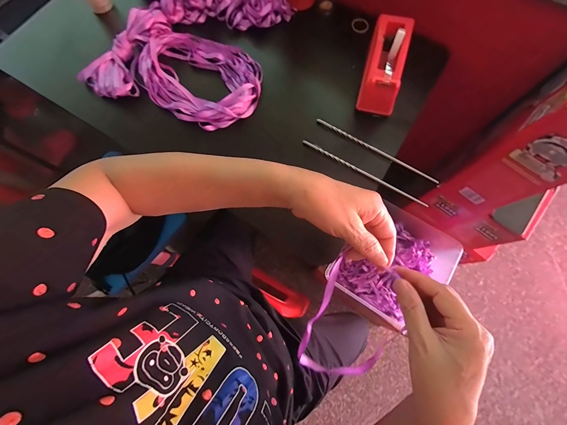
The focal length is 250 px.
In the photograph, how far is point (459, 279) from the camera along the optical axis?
113.4 centimetres

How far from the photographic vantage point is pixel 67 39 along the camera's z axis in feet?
1.81

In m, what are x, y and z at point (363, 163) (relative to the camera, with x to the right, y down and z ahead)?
(0.139, -0.085, 0.436)

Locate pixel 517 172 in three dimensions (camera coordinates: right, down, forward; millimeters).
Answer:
(399, -69, 428)

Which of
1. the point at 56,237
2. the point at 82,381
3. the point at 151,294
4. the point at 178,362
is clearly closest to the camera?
the point at 82,381

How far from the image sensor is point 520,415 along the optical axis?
0.98m

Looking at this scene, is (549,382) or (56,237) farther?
(549,382)

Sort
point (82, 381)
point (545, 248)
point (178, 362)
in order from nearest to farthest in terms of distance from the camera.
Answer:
1. point (82, 381)
2. point (178, 362)
3. point (545, 248)

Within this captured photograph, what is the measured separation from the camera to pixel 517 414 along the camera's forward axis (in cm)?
98.5

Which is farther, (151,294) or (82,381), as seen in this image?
(151,294)

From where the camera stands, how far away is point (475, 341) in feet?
0.65

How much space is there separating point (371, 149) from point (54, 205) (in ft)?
1.39

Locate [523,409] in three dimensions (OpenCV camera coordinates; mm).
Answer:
(945, 775, 990)

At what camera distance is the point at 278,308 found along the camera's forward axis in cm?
62.9

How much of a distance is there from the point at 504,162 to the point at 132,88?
674 mm

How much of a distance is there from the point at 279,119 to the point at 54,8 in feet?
1.80

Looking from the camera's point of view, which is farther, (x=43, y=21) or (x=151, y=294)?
(x=43, y=21)

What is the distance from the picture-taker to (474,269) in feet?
3.72

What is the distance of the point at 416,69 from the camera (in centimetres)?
48.0

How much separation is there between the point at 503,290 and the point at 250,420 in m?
1.33

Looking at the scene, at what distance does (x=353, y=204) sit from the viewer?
231 mm

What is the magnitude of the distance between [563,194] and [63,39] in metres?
2.09

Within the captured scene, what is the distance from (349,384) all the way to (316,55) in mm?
1165
